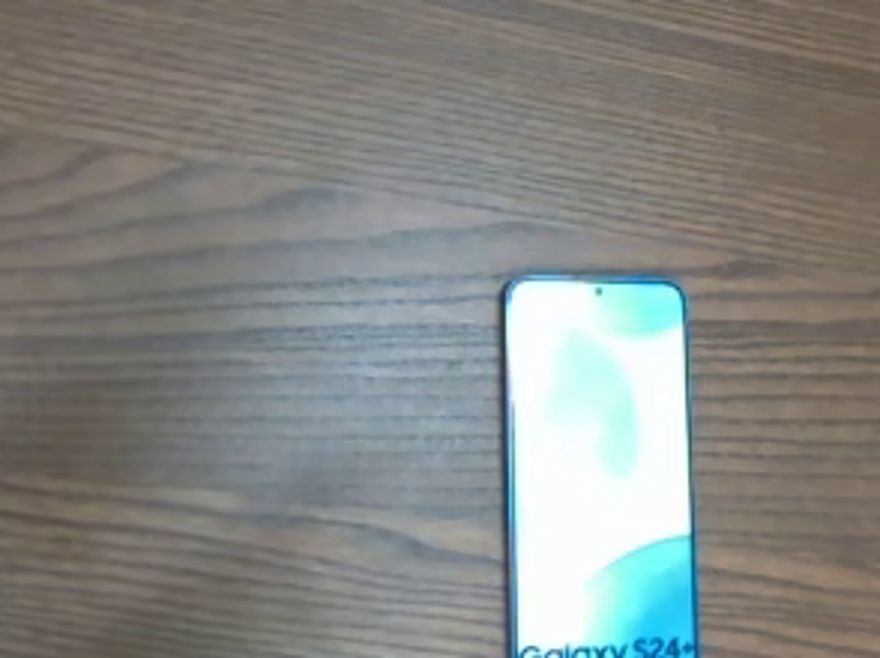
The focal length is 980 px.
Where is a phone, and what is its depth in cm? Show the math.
Pixel: (603, 584)
Endpoints: (510, 485), (689, 481)
Apparent size = √((689 − 510)² + (485 − 481)²) = 179 px
Actual size ≈ 7.2 cm
Distance from the camera = focal length × actual size / apparent size = 980 × 7.2 / 179 = 39.4 cm
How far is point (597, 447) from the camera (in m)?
0.376
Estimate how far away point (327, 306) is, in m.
0.366
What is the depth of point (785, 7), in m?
0.426
